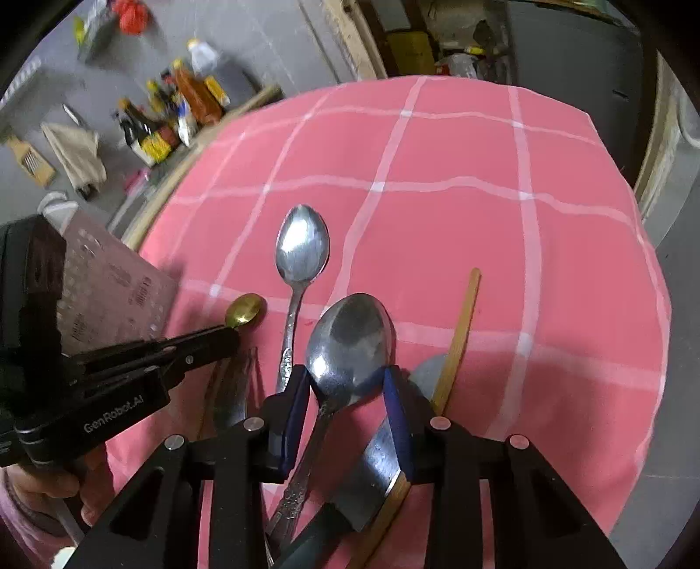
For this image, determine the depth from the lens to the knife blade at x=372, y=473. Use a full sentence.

The camera depth at the knife blade at x=372, y=473 is 10.6 cm.

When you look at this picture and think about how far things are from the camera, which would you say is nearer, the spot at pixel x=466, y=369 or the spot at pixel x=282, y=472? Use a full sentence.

Depth-wise, of the spot at pixel x=466, y=369 and the spot at pixel x=282, y=472, the nearer is the spot at pixel x=282, y=472.

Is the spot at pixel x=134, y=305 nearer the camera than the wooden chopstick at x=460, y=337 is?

Nope.

